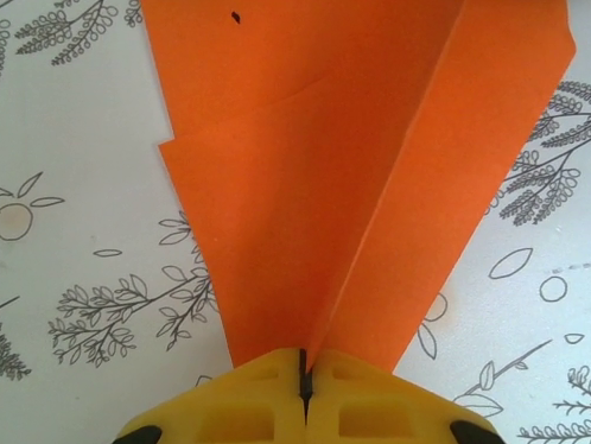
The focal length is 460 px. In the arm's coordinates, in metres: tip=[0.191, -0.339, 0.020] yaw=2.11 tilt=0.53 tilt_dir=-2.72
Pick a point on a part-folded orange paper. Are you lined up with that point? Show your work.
Part-folded orange paper: at (357, 83)
Where the gripper would land: (303, 363)
Offset right in the image ~ 0.013 m
Offset up in the image ~ 0.061 m
Image right, in the arm's axes = (cos(yaw), sin(yaw)) = (cos(2.11), sin(2.11)) = (-0.513, 0.858)
Image up, in the arm's axes = (-sin(yaw), cos(yaw)) = (-0.858, -0.513)
Move = offset right * image right + offset up * image up = 0.013 * (-0.513, 0.858) + 0.061 * (-0.858, -0.513) = (-0.059, -0.020) m
Goal = tip + move = (0.191, -0.339) + (-0.059, -0.020) = (0.132, -0.359) m
Distance to move = sqrt((-0.059)**2 + (-0.020)**2) = 0.062 m
Lined up (within 0.02 m)? 0.062 >= 0.02, so no
